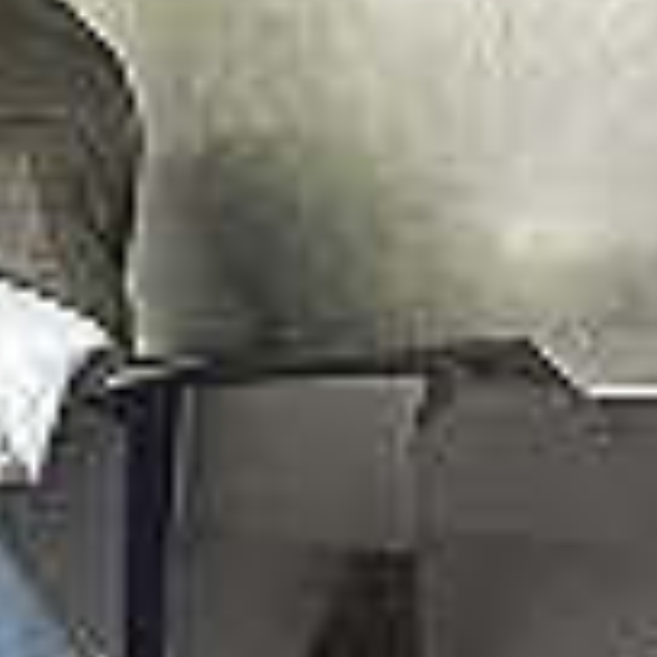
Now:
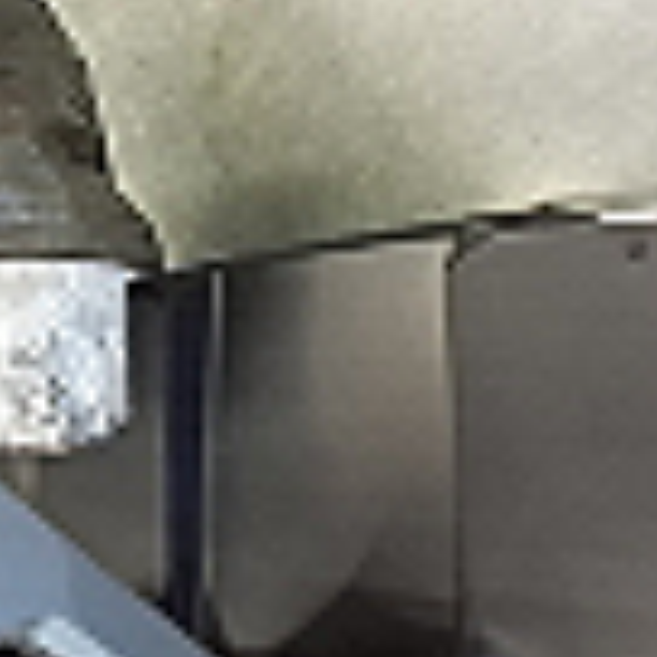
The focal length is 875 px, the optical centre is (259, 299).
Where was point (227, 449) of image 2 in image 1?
[188, 583]
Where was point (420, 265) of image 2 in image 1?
[391, 405]
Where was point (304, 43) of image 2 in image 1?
[295, 126]
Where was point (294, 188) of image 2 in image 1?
[283, 275]
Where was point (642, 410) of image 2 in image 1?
[623, 616]
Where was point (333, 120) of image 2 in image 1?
[324, 208]
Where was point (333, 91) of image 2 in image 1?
[324, 177]
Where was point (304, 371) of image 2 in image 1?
[270, 507]
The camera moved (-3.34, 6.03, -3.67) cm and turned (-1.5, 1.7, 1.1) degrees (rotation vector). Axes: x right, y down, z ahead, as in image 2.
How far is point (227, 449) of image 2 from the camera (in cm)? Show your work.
Match in image 1: (188, 583)
Lens distortion: small
With the camera's turn undone = (188, 583) rotated by (1.5, -1.7, -1.1) degrees = (168, 560)
Parallax in y = 560 - 449 = 111 px
Pixels from centre = 560 - 299 = 261 px
Depth = (focal length * move down - pixels from centre * move ahead) / parallax = (875 * 6.03 - 261 * (-3.67)) / 111 = (5276.25 - (-957.87)) / 111 = 6234.12 / 111 = 56.2 cm
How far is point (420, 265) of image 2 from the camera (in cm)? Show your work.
Match in image 1: (391, 405)
Lens distortion: small
With the camera's turn undone = (391, 405) rotated by (1.5, -1.7, -1.1) degrees = (366, 379)
Parallax in y = 379 - 265 = 114 px
Pixels from centre = 379 - 299 = 80 px
Depth = (focal length * move down - pixels from centre * move ahead) / parallax = (875 * 6.03 - 80 * (-3.67)) / 114 = (5276.25 - (-293.6)) / 114 = 5569.85 / 114 = 48.9 cm
